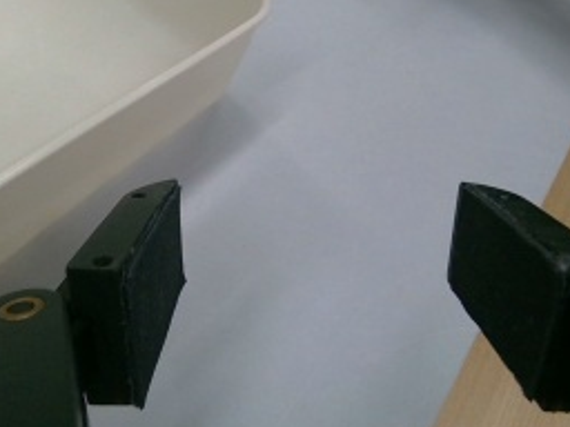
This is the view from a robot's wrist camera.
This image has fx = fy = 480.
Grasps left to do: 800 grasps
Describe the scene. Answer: Two dark gripper fingers are held open over a plain, pale grey-blue surface, with nothing between them. Part of an off-white container shows at the upper left, and a strip of light wood-look material runs along the right side.
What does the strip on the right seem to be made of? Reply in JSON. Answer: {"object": "strip on the right", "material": "wood or wood-look laminate"}
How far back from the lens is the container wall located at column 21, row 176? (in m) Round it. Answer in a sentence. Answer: Relative to the camera, the container wall located at column 21, row 176 sits at a depth of 0.11 meters.
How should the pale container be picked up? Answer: Grip it gently by its rim or wall and keep it level in case something is inside.
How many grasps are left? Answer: There are 800 grasps left to do.
